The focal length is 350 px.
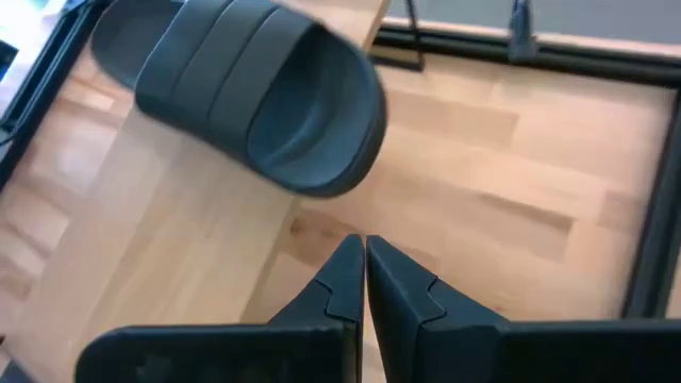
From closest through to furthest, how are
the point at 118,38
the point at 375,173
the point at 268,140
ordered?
the point at 268,140 < the point at 118,38 < the point at 375,173

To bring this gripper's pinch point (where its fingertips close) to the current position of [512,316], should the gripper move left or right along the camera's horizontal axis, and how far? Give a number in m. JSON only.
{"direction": "right", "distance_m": 0.143}

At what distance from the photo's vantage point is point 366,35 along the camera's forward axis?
248mm

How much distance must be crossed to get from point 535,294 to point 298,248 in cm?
23.5

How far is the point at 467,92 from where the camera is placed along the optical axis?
376 mm

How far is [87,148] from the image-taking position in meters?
0.545

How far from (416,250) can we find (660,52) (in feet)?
0.964

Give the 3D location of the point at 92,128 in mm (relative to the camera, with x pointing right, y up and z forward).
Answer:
(-398, 100, 555)

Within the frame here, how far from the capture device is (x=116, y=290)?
10.40 inches

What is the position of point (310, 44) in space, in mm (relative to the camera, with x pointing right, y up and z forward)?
(-18, 93, 221)

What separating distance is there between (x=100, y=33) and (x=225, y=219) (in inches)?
8.18

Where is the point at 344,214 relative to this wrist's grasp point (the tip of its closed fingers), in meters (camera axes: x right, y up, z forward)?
(-0.005, -0.008, 0.272)

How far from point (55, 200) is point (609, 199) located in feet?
2.357

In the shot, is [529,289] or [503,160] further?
[503,160]

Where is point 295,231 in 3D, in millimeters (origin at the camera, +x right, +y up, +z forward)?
(-49, -47, 393)

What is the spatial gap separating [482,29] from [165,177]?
1.175 feet

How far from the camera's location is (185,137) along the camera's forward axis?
0.936 feet

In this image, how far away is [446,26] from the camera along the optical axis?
0.396 meters

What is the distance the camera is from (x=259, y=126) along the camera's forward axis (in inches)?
8.75

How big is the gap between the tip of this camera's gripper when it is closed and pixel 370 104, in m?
0.114

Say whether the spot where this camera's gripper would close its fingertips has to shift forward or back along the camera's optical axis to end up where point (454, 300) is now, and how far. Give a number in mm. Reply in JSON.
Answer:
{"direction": "back", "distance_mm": 42}

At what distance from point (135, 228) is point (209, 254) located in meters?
0.076

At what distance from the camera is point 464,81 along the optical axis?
381 millimetres

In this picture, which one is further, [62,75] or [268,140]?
[62,75]

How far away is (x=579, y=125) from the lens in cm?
33.1

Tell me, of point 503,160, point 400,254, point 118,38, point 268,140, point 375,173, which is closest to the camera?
point 400,254
